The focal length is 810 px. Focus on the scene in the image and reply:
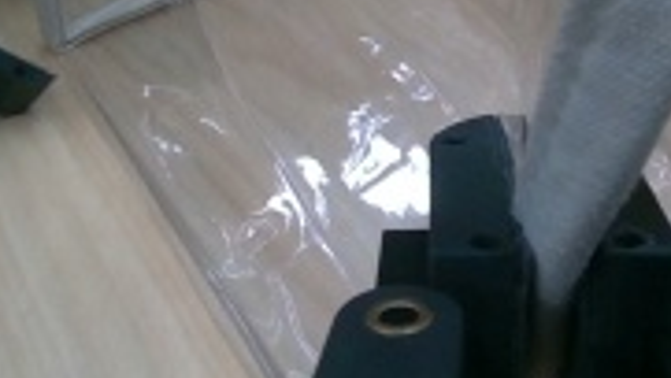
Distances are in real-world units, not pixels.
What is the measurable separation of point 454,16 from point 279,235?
11.7 cm

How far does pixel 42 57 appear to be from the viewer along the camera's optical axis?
0.311m

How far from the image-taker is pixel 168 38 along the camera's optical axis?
312mm

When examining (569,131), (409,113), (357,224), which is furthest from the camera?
(409,113)

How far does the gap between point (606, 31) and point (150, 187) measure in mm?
216

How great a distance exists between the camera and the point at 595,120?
0.074 meters

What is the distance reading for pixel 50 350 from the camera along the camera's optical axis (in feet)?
0.784

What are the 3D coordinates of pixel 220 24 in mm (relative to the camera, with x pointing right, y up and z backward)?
(-43, 64, -316)

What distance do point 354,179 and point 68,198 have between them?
0.090m

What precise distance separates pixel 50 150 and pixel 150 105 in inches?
1.37

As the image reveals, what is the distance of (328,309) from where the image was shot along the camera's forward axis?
239 millimetres

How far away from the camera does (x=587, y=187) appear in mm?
76

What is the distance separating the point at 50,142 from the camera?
284 millimetres

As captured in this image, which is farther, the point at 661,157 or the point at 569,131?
the point at 661,157

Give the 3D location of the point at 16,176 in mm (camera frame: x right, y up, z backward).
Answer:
(-101, 5, -276)

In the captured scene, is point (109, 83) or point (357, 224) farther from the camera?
point (109, 83)

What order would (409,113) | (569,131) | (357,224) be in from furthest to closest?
(409,113), (357,224), (569,131)

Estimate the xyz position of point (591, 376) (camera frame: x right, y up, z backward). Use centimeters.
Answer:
(2.6, -1.9, -8.0)

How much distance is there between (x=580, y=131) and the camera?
0.246ft

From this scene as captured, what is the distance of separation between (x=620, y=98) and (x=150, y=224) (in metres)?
0.207

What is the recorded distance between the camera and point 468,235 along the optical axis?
79mm

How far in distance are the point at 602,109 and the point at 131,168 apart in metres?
0.221
